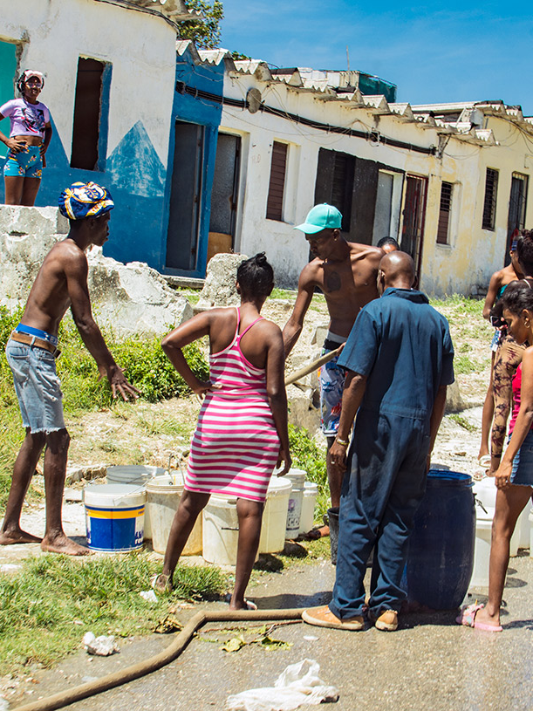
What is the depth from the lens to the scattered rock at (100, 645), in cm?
394.3
